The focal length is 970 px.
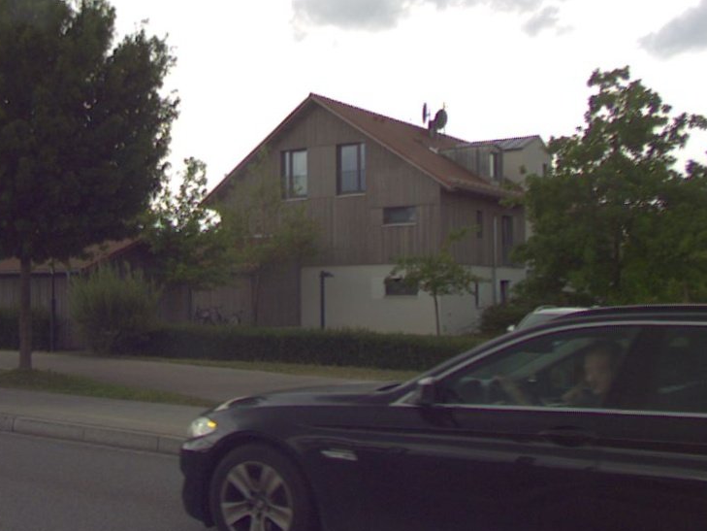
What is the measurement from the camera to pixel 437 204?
1587 inches

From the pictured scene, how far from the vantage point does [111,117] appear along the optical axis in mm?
14997

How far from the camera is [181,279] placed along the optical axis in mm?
25295

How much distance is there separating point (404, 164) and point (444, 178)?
180cm

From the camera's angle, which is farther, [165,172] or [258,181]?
[258,181]

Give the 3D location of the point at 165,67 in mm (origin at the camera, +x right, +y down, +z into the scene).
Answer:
(-2849, -2955, 14636)

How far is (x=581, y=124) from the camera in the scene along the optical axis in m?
19.3

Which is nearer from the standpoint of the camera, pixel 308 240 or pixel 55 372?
pixel 55 372

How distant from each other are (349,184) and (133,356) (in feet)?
72.2

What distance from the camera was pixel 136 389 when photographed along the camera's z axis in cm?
1406

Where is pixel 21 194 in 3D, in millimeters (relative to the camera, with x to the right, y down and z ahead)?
(-4576, -966, 12946)

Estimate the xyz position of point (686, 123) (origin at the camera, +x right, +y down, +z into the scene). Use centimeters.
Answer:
(533, -229, 1799)

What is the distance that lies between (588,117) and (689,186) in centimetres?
253

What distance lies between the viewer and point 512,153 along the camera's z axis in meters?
49.3

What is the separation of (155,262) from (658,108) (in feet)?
49.4

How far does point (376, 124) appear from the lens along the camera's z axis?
44743 mm

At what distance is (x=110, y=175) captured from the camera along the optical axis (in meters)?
13.7

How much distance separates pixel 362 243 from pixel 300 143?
5269 mm

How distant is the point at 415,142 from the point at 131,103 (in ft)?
104

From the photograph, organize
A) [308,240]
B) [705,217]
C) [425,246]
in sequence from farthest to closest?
[425,246] → [308,240] → [705,217]

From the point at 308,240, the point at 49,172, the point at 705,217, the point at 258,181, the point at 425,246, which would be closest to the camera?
the point at 49,172

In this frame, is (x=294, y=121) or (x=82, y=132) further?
(x=294, y=121)

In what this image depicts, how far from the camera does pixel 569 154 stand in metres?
18.2
